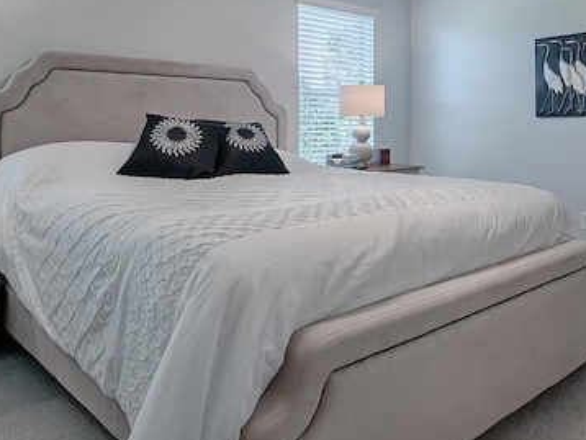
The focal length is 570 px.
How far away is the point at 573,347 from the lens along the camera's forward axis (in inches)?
89.9

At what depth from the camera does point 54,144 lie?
9.11 ft

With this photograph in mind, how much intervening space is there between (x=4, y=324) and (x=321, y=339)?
1861 millimetres

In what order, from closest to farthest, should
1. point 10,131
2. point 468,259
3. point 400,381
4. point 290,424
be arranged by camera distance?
point 290,424 → point 400,381 → point 468,259 → point 10,131

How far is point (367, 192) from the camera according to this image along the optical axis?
87.1 inches

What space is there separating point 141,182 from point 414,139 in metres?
3.30

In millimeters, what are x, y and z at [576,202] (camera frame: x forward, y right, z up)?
(4211, 2057, 143)

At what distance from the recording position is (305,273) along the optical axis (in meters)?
1.37

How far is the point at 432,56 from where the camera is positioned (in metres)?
4.98

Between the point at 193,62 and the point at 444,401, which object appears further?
the point at 193,62

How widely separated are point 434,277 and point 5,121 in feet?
7.57

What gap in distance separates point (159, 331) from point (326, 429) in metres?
0.44

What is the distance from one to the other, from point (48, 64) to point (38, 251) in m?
1.38

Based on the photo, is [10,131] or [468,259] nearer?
[468,259]

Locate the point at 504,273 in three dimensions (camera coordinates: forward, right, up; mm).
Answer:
(1907, 688, -170)

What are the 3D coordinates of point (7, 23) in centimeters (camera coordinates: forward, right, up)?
(292, -152, 105)

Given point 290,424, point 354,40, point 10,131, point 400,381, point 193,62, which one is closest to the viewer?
point 290,424

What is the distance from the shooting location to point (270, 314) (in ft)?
4.21

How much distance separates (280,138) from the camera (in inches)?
159

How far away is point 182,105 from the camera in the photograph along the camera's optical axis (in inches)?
136

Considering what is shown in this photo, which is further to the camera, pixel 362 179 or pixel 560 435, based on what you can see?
pixel 362 179

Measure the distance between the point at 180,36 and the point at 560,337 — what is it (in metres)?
2.73

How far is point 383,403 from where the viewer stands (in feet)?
4.85
